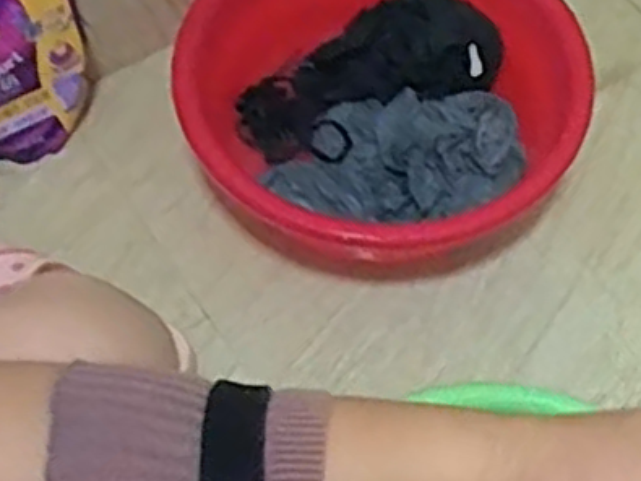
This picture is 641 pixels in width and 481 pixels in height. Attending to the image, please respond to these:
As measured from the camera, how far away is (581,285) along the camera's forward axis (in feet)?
2.965

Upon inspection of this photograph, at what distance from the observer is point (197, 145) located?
0.901m

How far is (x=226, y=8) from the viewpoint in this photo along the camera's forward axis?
94.5cm

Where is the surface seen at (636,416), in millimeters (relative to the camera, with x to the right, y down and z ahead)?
(102, 57, 315)

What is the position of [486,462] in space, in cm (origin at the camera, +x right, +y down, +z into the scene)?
(5.4, 7.2, 31.8)

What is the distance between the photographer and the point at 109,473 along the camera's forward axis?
30.7cm

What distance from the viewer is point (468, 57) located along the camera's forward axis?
93.7 centimetres

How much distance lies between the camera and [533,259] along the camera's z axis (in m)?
0.927

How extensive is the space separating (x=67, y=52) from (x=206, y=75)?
12.9 centimetres

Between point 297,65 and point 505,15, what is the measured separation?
0.697 feet

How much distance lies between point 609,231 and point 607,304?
8.5 centimetres

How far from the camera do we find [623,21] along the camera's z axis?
107.4 cm

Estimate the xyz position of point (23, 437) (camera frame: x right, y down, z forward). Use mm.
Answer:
(-92, 62, 313)

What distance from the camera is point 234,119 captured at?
3.251 feet

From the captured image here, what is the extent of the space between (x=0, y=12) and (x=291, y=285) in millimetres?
348

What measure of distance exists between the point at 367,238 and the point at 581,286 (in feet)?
0.732

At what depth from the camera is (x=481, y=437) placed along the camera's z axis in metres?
0.323
